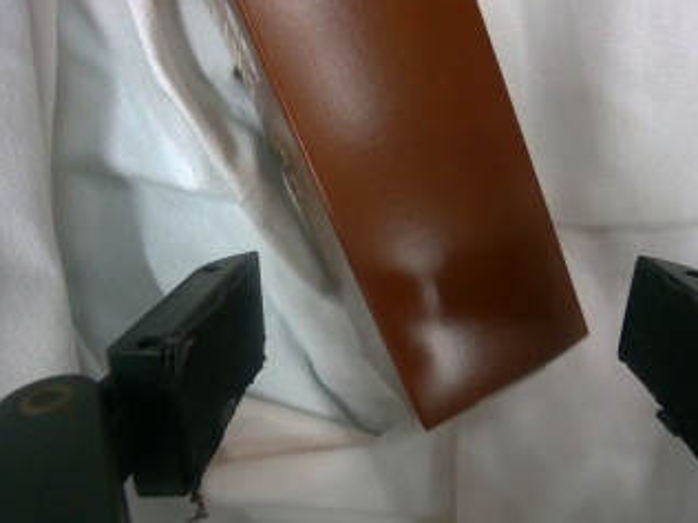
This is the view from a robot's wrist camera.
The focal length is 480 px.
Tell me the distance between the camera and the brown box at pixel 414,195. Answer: 10.1 cm
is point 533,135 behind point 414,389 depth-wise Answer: Yep
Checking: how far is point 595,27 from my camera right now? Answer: 12.9 cm
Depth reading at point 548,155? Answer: 14.7 cm
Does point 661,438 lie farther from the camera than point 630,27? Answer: Yep
